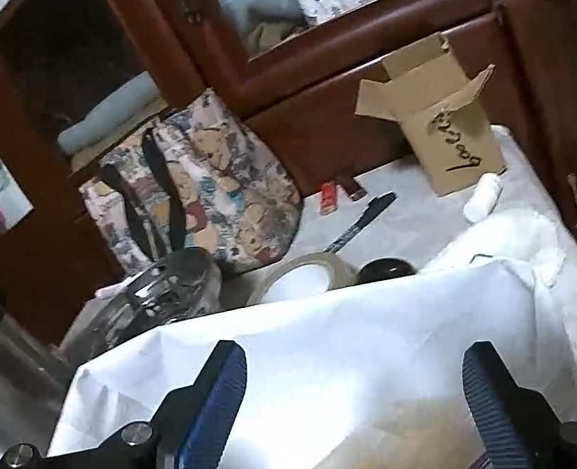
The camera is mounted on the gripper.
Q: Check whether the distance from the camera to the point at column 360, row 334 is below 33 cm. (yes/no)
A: yes
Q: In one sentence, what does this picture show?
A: It shows a gripper's dark fingers over white sheet-like material, with assorted household items on a surface beside wooden cabinets.
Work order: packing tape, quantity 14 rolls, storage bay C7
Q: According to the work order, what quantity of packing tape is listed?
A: 14 rolls
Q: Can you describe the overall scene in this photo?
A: A tilted view shows a cluttered white-covered surface in front of dark reddish-brown wooden cabinetry. On it are a patterned bag with dark handles, an open cardboard box, a roll of tape, a black pen or marker, a small white bottle and a clear container. Two dark gripper fingers reach in from the bottom, over a large white sheet or open bag.
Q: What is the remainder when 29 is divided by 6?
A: 5
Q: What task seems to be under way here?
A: Possibly packing or handling a white bag
